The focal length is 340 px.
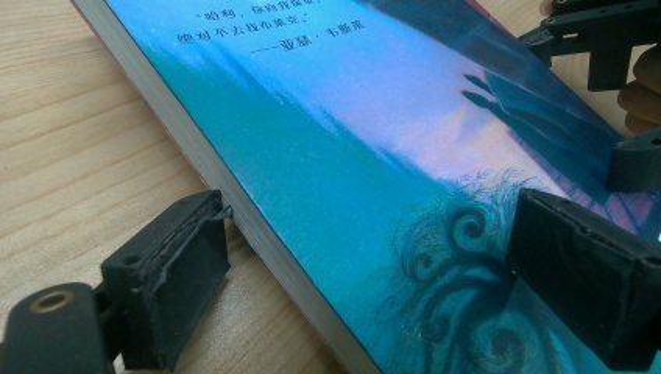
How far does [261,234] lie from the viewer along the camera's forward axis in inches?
3.11

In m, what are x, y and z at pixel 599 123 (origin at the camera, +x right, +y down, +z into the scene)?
(0.132, -0.031, 0.165)

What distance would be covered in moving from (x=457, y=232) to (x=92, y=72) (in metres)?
0.137

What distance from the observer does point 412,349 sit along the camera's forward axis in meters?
0.073

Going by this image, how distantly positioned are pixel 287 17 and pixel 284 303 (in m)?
0.091

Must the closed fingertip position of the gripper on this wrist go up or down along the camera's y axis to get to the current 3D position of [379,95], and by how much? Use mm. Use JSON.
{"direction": "up", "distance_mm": 36}

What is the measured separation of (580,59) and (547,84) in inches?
6.55

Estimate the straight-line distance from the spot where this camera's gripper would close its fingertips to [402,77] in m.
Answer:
0.049

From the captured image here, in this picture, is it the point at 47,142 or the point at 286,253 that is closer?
the point at 286,253

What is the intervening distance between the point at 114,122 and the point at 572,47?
9.48 inches

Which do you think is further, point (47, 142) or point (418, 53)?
point (418, 53)

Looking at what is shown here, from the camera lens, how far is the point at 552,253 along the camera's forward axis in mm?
75

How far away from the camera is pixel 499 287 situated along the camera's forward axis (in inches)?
3.50

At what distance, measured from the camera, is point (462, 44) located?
153 mm

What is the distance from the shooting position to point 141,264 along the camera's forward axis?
5.6cm

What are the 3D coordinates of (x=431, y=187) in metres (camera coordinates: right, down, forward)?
(0.028, 0.000, 0.096)

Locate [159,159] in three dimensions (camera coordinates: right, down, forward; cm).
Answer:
(-5.9, -0.9, 11.5)

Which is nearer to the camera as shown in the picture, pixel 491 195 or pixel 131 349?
pixel 131 349

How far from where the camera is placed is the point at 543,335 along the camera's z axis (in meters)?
0.087

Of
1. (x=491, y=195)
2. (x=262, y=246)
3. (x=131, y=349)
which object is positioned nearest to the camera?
(x=131, y=349)

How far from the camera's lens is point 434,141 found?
0.106m

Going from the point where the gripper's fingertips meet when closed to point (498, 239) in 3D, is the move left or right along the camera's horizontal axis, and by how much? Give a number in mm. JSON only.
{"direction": "right", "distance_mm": 38}

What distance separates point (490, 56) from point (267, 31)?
0.110 metres

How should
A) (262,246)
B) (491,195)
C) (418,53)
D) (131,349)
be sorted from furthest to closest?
1. (418,53)
2. (491,195)
3. (262,246)
4. (131,349)

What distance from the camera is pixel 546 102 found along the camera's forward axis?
156mm

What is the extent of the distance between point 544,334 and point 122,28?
0.134 metres

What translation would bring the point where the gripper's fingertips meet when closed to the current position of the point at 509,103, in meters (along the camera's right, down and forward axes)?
(0.065, -0.042, 0.027)
